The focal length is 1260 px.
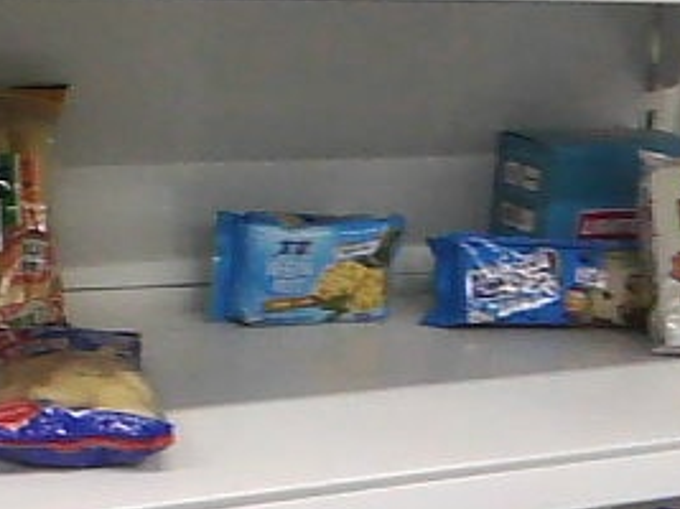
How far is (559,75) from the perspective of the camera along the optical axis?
3.873ft

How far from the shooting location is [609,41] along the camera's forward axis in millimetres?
1199

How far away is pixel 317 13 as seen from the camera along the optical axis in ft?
3.47

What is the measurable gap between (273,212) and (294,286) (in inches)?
3.78

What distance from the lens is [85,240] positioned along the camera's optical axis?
100.2cm

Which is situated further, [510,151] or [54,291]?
[510,151]

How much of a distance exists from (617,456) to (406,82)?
421 mm

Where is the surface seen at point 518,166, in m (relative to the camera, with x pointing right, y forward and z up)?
(0.152, 1.131, 0.075)

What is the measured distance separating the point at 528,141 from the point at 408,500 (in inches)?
18.20

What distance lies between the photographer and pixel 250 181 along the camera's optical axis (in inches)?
41.77

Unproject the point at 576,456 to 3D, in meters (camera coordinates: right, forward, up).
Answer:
(0.146, 0.802, -0.127)

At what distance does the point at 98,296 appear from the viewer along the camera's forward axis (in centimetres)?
101.4

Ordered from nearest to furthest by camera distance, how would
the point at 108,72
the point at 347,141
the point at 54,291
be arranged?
the point at 54,291 → the point at 108,72 → the point at 347,141

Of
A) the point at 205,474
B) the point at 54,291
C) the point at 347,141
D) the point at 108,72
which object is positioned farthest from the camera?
the point at 347,141

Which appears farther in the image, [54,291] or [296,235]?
[296,235]

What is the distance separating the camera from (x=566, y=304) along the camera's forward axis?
1.06m

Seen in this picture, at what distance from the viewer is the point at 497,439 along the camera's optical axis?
32.07 inches

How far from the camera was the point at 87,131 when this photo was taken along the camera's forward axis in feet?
3.22

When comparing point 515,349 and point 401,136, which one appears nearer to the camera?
point 515,349

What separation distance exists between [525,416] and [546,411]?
21 mm

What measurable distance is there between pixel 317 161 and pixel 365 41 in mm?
106

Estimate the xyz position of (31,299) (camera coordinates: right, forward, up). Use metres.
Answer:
(-0.222, 0.892, -0.032)

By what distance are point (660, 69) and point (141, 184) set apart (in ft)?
1.68
